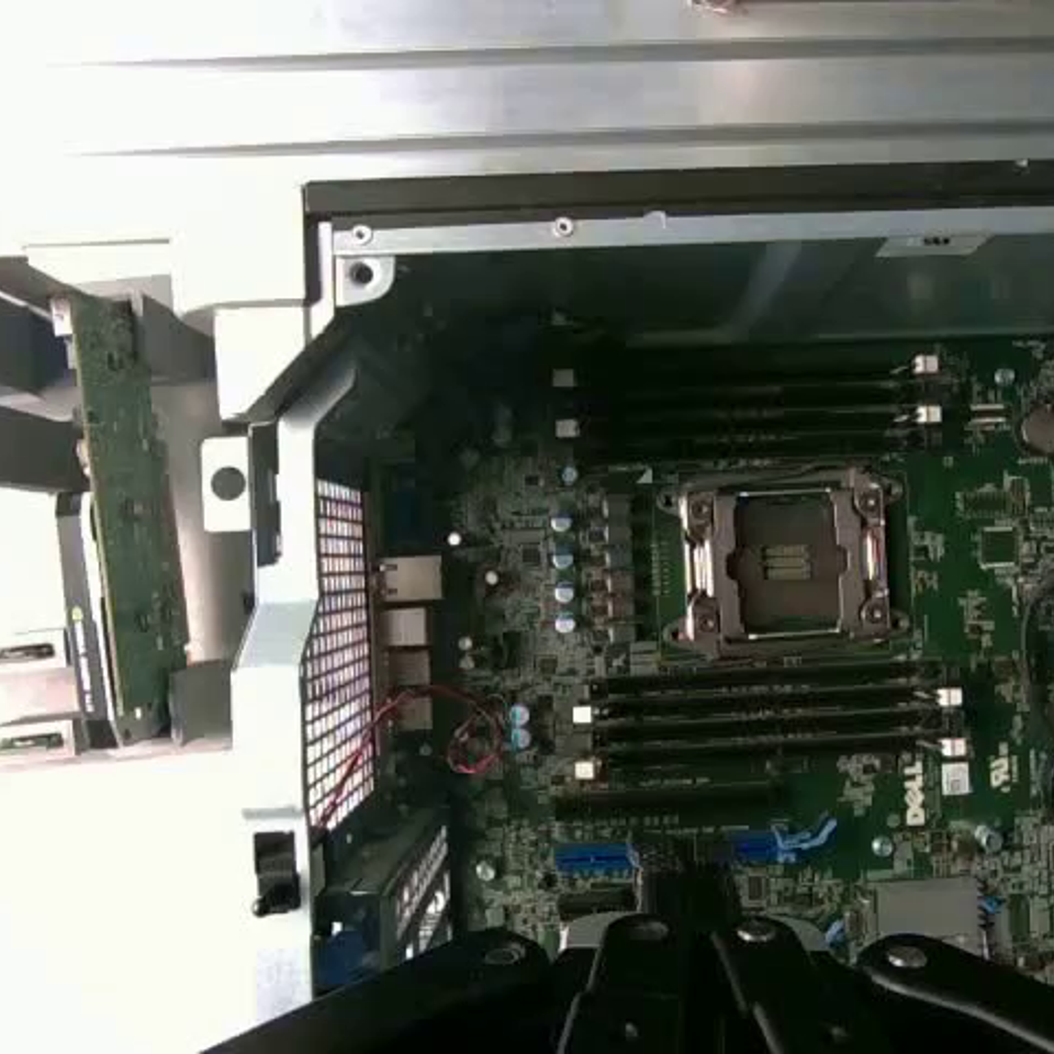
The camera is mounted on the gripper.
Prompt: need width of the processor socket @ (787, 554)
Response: 8.2 cm.

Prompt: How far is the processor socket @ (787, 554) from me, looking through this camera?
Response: 36.4 cm.

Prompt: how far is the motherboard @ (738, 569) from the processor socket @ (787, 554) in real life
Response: 2.1 cm.

